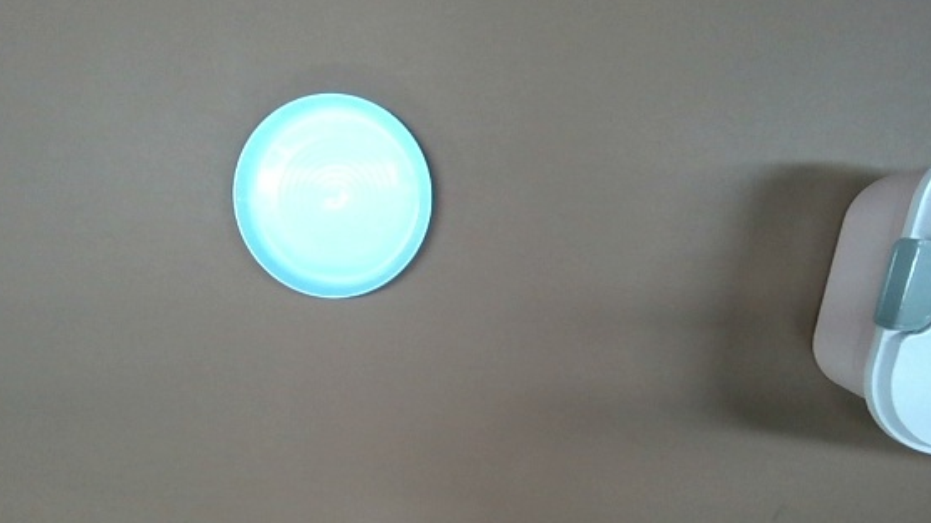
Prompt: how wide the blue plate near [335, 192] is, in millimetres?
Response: 185

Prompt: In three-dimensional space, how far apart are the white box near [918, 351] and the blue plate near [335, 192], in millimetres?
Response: 485

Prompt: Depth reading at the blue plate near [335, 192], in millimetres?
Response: 603

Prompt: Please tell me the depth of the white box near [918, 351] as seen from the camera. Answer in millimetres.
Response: 459

